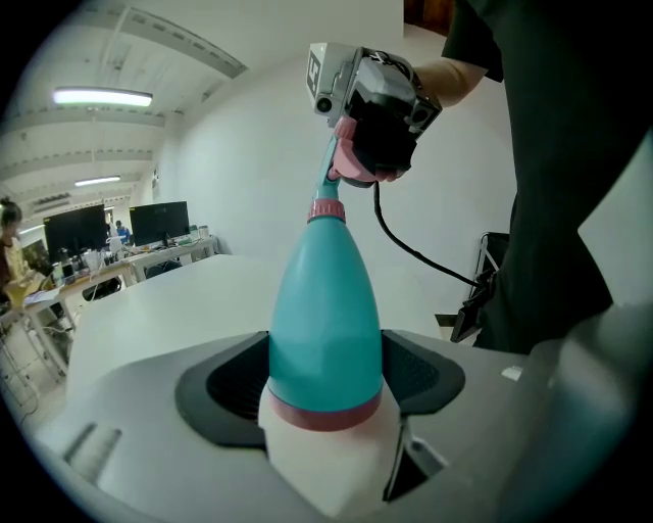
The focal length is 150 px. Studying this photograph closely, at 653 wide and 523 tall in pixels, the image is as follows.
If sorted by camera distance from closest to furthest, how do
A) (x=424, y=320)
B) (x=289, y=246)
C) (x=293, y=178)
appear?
(x=424, y=320)
(x=293, y=178)
(x=289, y=246)

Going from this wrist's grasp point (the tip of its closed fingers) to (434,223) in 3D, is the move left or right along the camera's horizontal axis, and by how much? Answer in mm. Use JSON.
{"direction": "right", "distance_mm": 733}

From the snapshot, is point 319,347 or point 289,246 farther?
point 289,246

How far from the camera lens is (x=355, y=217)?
106.4 centimetres

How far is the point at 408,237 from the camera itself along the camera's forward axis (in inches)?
39.11

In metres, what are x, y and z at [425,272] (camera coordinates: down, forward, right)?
(0.113, 1.018, 0.741)

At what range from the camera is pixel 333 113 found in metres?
0.14

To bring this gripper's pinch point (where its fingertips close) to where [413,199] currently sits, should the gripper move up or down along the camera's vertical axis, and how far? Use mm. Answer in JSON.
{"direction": "up", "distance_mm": 438}

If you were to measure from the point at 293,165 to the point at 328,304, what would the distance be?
1294 millimetres

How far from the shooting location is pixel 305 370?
6.2 cm

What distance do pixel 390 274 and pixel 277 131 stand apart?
4.642ft

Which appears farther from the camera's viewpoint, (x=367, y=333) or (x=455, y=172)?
(x=455, y=172)

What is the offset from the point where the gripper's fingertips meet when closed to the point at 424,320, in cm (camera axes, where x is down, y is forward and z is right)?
(3.9, 8.4, 13.8)

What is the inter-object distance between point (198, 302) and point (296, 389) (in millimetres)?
301

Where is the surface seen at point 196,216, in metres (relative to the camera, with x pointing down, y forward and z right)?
(-0.537, 1.633, -1.690)

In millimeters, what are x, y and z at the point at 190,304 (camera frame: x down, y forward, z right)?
(94, 236, -264)

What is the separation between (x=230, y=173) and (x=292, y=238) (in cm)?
97.4

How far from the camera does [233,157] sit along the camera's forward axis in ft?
4.08

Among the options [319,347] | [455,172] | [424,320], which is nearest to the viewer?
[319,347]

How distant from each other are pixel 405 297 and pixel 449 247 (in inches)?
39.24

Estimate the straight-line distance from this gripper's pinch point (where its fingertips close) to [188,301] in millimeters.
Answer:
321

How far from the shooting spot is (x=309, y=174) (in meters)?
1.08

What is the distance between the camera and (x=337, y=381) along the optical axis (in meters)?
0.06

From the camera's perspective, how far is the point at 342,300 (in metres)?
0.08

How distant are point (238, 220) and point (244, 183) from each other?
0.37 metres

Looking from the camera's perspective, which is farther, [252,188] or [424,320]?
[252,188]

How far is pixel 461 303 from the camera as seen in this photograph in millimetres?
984
